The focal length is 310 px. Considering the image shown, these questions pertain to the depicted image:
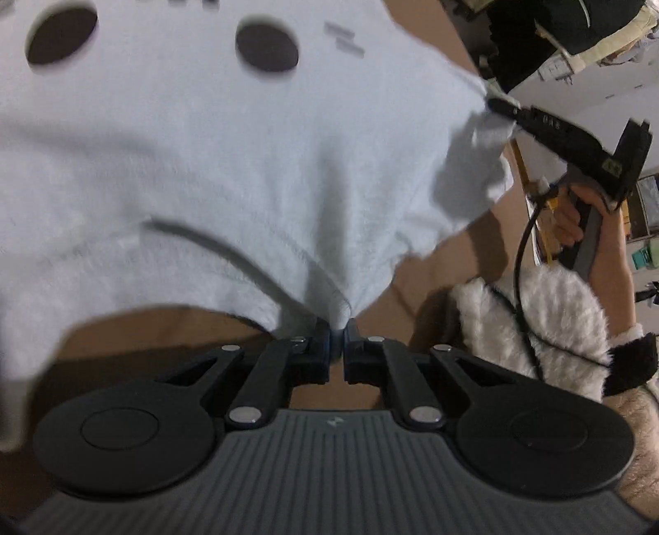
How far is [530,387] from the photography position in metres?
0.07

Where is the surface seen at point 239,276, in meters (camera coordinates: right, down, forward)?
(-0.042, 0.005, 0.133)

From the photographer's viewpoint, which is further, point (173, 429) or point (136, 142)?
point (136, 142)

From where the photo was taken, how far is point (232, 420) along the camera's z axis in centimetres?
6.0

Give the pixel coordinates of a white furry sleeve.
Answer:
[544,313]

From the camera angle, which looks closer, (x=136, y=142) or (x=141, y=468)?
(x=141, y=468)

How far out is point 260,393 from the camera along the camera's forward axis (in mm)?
72

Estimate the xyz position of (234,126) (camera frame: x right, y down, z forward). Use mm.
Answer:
(-47, -66, 132)

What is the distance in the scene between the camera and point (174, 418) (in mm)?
57

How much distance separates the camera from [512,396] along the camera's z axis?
6.3 centimetres

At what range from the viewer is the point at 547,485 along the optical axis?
0.112 ft

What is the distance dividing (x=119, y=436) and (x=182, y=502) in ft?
0.07

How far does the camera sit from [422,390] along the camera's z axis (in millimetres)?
72

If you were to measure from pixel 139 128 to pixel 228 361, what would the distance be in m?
0.10

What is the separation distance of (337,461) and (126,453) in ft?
0.14

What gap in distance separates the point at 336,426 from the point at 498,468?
0.118ft

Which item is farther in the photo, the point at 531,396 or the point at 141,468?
the point at 531,396

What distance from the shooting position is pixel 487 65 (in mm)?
1399
